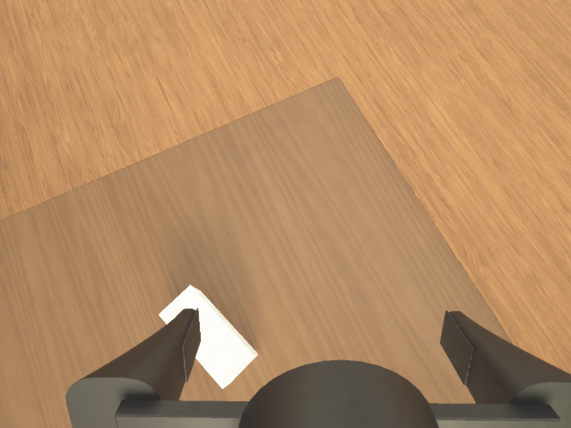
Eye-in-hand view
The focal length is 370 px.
**Question:** Judging from the image, how far is the point at column 434, row 206 from the point at column 237, row 187?
A: 3.0 ft
B: 5.7 ft
C: 1.6 ft
D: 10.8 ft
**Answer:** A

**Question:** Judging from the image, how far is the point at column 172, row 119 from the block at column 215, row 337?
A: 3.6 ft
B: 6.6 ft
**Answer:** A

**Question:** Judging from the image, how far is the point at column 524, row 99 from the point at column 34, row 100?
A: 1.5 ft
B: 3.6 ft
C: 5.6 ft
D: 2.3 ft
**Answer:** C

**Question:** Judging from the image, how far is the point at column 532, row 325 from the point at column 196, row 24?
A: 4.9 ft
B: 8.2 ft
C: 1.7 ft
D: 2.9 ft
**Answer:** A

**Question:** Please identify which of the block at column 215, row 337 and the point at column 434, row 206 is nearest the camera.
A: the block at column 215, row 337
B: the point at column 434, row 206
**Answer:** A

